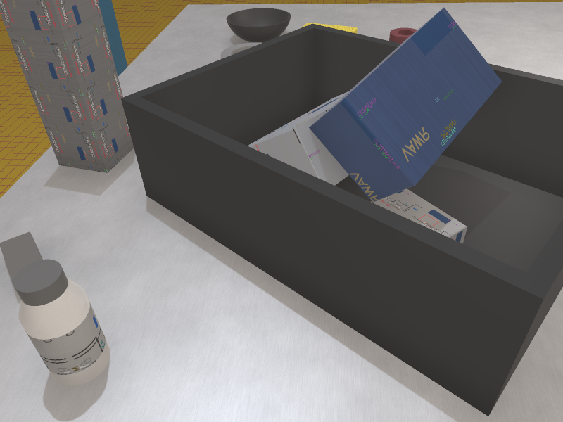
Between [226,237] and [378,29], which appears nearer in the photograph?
[226,237]

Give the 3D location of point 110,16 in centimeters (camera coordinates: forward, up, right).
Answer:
(184.9, 77.4, -67.9)

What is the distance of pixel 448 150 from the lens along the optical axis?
0.568 m

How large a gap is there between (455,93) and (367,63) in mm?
184

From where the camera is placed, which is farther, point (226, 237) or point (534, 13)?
point (534, 13)

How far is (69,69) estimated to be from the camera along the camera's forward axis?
0.496 metres

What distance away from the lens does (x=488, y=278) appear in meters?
0.262

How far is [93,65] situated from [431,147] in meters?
0.376

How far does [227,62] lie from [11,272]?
309 mm

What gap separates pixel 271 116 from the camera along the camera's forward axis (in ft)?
2.045

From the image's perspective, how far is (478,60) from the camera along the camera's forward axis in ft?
1.484

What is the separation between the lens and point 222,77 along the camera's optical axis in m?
0.532

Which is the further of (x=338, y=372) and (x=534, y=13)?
(x=534, y=13)

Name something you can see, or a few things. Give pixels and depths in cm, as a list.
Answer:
- bowl [258,20]: 98.7 cm
- bottle [60,323]: 30.8 cm
- box [407,108]: 40.1 cm

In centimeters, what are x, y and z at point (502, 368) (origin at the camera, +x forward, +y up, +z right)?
(28.8, -9.8, 13.6)

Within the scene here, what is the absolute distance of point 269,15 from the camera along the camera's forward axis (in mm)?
982

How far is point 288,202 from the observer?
35.5 cm

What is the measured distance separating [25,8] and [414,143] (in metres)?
0.403
